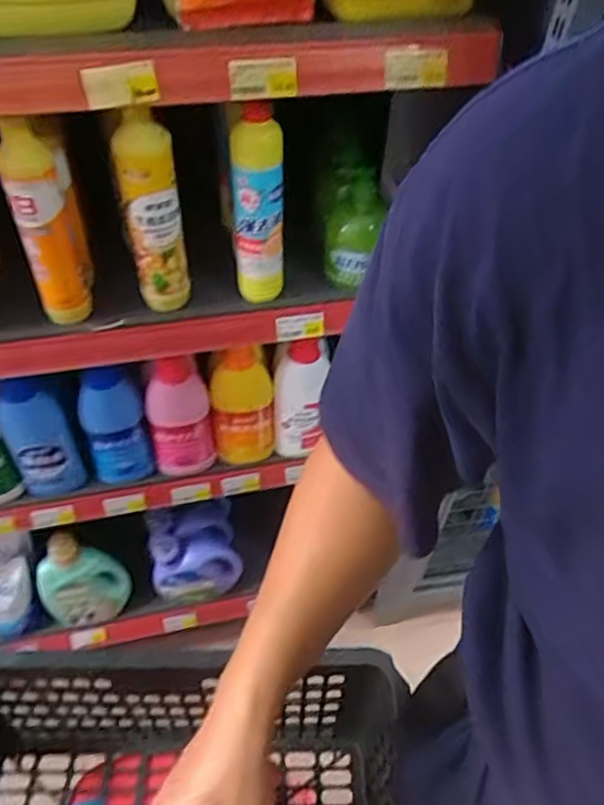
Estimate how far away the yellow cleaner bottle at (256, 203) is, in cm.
72.8
